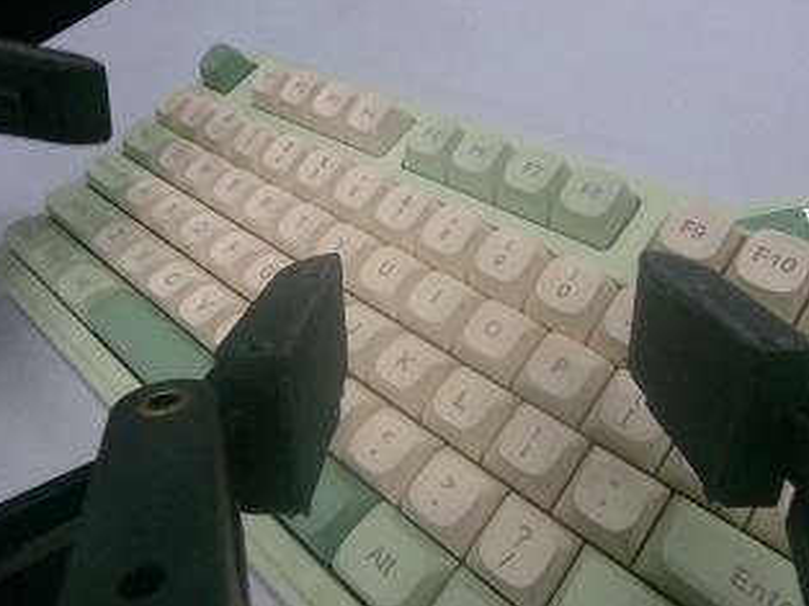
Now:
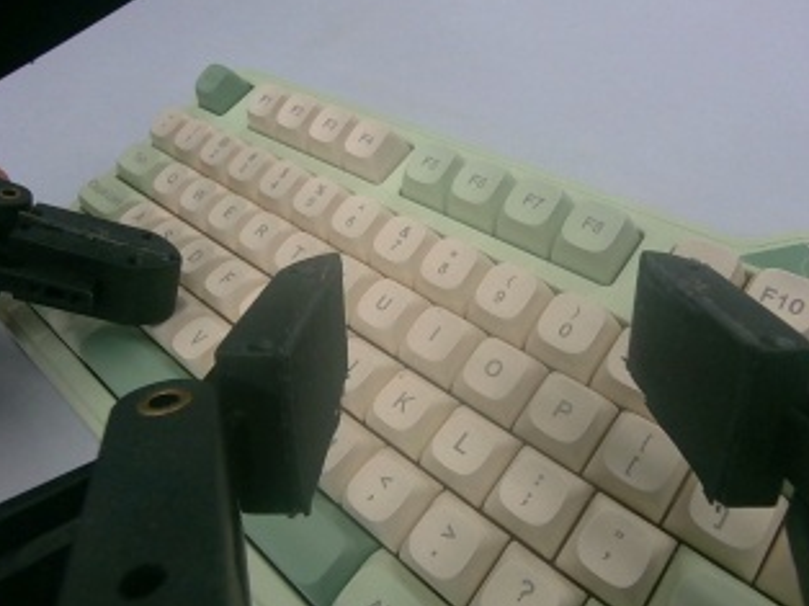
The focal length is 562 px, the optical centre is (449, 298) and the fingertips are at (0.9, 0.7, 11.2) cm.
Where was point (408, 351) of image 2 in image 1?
[409, 315]
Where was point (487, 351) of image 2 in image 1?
[487, 313]
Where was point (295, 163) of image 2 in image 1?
[298, 138]
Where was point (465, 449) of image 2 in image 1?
[464, 406]
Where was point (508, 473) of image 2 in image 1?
[507, 427]
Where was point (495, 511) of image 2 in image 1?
[495, 464]
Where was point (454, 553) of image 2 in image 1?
[454, 502]
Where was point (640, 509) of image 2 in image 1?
[635, 460]
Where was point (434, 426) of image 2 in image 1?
[434, 385]
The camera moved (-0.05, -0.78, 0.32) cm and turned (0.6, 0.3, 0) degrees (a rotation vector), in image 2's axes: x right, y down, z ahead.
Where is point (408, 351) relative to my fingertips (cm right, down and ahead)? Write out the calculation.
Match in image 1: (409, 315)
Lens distortion: small
Without the rotation = (409, 315) rotated by (-0.6, -0.3, 0) degrees = (406, 321)
Disparity in y = 321 - 351 = -30 px
Pixels from centre = 321 - 298 = 23 px
Depth = (focal length × move down - pixels from centre × move ahead) / disparity = (562 × (-0.78) - 23 × 0.32) / (-30) = (-438.36 - 7.36) / (-30) = -445.72 / (-30) = 14.9 cm
Right of the camera = (x - centre x) × depth / focal length = (408 - 449) × 14.9 / 562 = -1.1 cm
Down from the camera = (y - centre y) × depth / focal length = (351 - 298) × 14.9 / 562 = 1.4 cm
Offset = (right, down, depth) - fingertips = (-1.1, 1.4, 14.9) - (0.9, 0.7, 11.2) = (-2.0, 0.7, 3.7) cm
Would closing now pinch that exact spot? no
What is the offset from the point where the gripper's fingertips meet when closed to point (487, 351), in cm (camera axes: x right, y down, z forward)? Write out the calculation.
Match in image 1: (487, 313)
Lens distortion: small
Without the rotation = (487, 313) rotated by (-0.6, -0.3, 0) degrees = (484, 319)
Disparity in y = 319 - 351 = -32 px
Pixels from centre = 319 - 298 = 21 px
Depth = (focal length × move down - pixels from centre × move ahead) / disparity = (562 × (-0.78) - 21 × 0.32) / (-32) = (-438.36 - 6.72) / (-32) = -445.08 / (-32) = 13.9 cm
Right of the camera = (x - centre x) × depth / focal length = (487 - 449) × 13.9 / 562 = 0.9 cm
Down from the camera = (y - centre y) × depth / focal length = (351 - 298) × 13.9 / 562 = 1.3 cm
Offset = (right, down, depth) - fingertips = (0.9, 1.3, 13.9) - (0.9, 0.7, 11.2) = (0.0, 0.6, 2.7) cm
Would closing now pinch that exact spot? no
